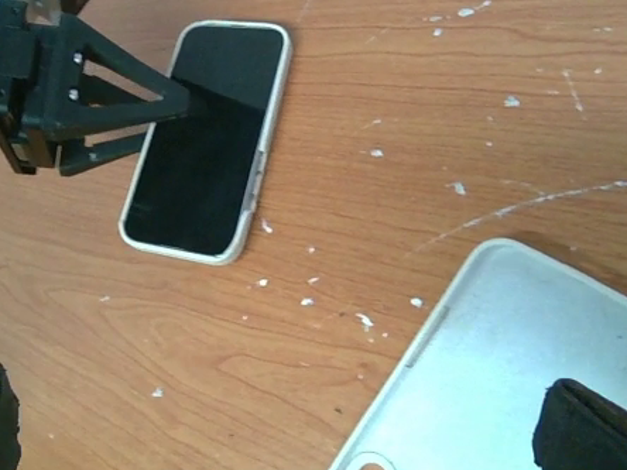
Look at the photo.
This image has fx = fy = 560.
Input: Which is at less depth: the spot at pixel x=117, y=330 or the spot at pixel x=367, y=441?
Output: the spot at pixel x=367, y=441
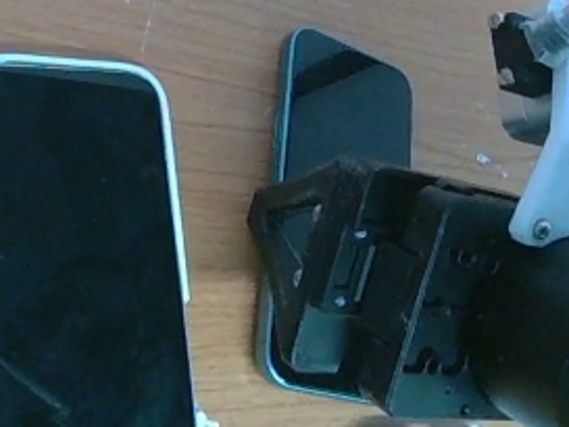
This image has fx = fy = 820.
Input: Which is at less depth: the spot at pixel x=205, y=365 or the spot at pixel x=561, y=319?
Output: the spot at pixel x=561, y=319
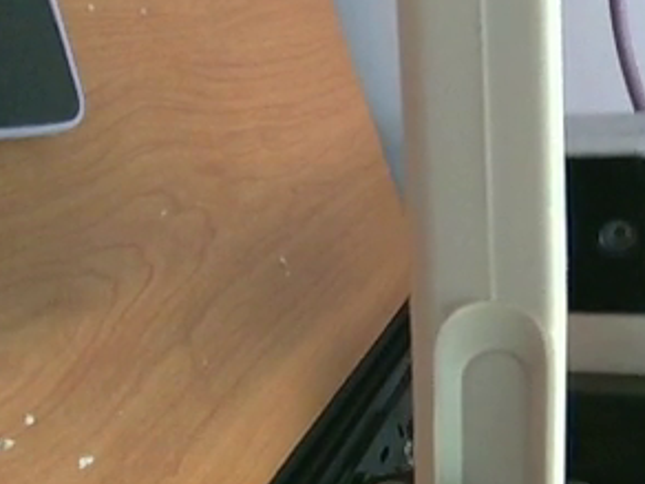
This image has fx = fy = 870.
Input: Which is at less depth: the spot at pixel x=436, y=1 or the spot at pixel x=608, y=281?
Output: the spot at pixel x=436, y=1
